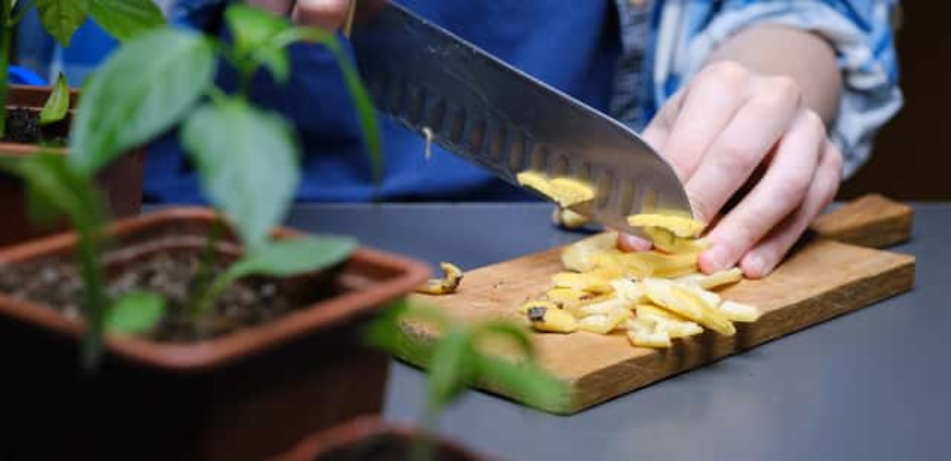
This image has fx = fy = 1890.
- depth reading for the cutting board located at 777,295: 100.3 cm
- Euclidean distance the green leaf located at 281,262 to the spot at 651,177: 38.9 cm
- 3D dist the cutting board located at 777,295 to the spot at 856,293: 5.2 cm
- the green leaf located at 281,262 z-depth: 65.6 cm
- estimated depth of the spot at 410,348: 90.7 cm
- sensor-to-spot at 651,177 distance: 100.8 cm
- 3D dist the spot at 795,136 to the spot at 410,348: 32.0 cm
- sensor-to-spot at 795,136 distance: 111.0 cm
